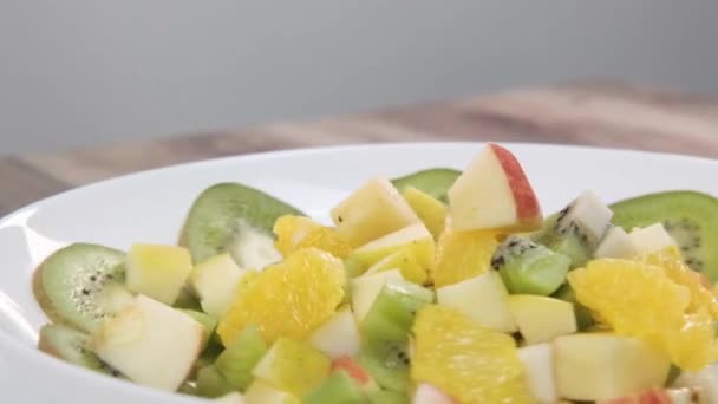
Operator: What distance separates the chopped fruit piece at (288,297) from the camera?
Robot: Somewhere near 0.443 m.
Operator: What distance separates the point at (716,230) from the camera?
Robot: Somewhere near 0.519 m.
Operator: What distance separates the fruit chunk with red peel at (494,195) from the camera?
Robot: Somewhere near 0.469 m.
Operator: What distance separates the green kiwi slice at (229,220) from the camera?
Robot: Somewhere near 0.535 m.
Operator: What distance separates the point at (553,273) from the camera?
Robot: Somewhere near 0.445 m.
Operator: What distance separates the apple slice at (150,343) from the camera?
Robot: Somewhere near 0.441 m.
